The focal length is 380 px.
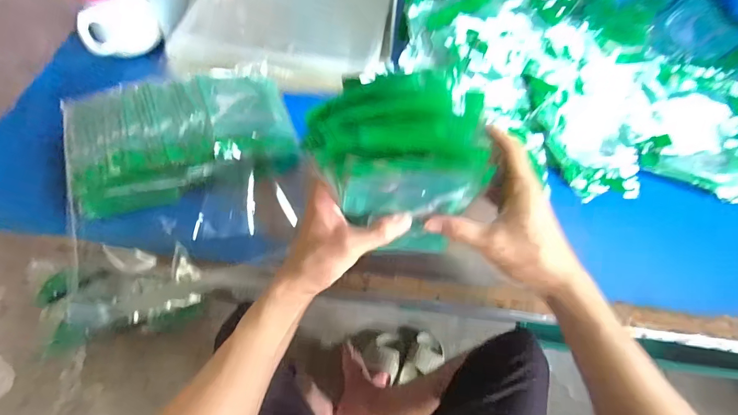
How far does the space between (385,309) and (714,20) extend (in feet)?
3.133

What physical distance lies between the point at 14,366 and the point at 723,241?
1701 mm

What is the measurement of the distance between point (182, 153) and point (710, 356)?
128.4cm

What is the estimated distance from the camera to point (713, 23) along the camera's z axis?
25.45 inches

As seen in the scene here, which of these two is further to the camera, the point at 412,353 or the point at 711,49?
the point at 412,353

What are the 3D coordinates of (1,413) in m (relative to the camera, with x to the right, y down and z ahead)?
(-1.002, 0.560, 1.046)

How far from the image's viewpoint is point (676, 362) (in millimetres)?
1064

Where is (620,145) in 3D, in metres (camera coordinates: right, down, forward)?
(0.370, -0.092, 0.566)

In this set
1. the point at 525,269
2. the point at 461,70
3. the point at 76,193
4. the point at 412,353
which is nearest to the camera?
the point at 525,269

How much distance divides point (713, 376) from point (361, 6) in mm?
1229

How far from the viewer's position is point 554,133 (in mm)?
552

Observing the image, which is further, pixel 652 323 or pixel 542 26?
pixel 542 26

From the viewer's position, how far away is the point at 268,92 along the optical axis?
536 millimetres

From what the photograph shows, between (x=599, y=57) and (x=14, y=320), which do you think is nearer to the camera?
(x=599, y=57)

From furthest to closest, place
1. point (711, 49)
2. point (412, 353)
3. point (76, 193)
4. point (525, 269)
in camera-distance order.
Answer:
point (412, 353)
point (711, 49)
point (76, 193)
point (525, 269)

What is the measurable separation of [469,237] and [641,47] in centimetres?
50.0

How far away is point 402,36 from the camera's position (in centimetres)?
61.1

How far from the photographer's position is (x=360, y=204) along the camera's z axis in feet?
1.158

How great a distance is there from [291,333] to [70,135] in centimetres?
36.8

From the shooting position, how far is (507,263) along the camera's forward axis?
1.094 ft

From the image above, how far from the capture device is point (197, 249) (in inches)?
18.94

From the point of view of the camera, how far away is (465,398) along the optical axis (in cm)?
62.7

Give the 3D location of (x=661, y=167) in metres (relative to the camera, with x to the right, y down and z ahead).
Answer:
(0.418, -0.057, 0.549)
